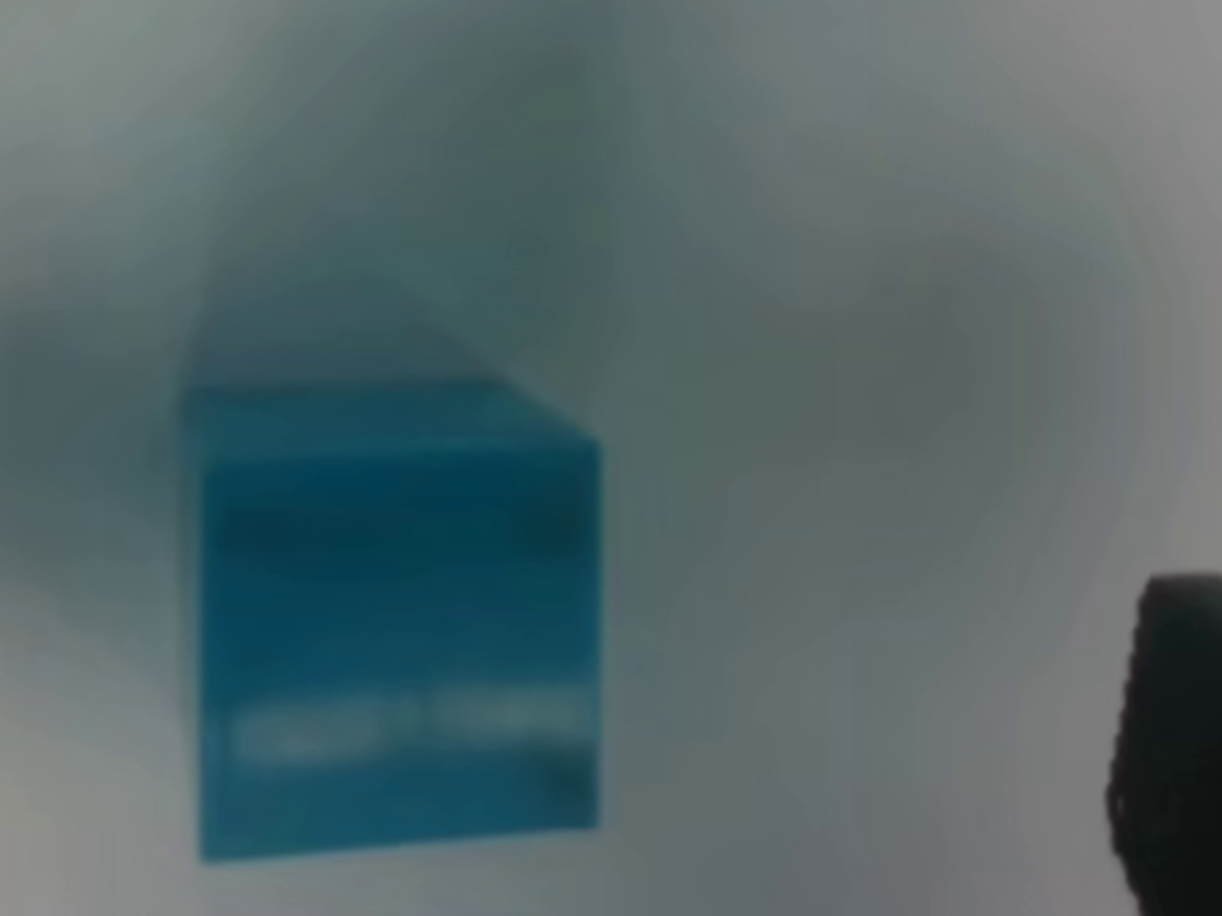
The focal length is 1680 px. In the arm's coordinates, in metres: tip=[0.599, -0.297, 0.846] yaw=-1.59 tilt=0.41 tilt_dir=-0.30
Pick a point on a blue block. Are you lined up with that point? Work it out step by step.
Blue block: at (395, 544)
Spot straight below the gripper: (366, 571)
Error right in the picture ≈ 0.003 m
Error up in the picture ≈ 0.002 m
Picture right, in the arm's axes = (cos(yaw), sin(yaw)) = (cos(-1.59), sin(-1.59)) = (-0.019, -1.000)
Picture up, in the arm's axes = (-sin(yaw), cos(yaw)) = (1.000, -0.019)
Move = error right * picture right + error up * picture up = 0.003 * (-0.019, -1.000) + 0.002 * (1.000, -0.019) = (0.002, -0.003) m
Target = tip + move = (0.599, -0.297) + (0.002, -0.003) = (0.601, -0.300) m
Distance to move = sqrt(0.002^2 + (-0.003)^2) = 0.004 m
Lined up (within 0.02 m)? 0.004 < 0.02, so yes
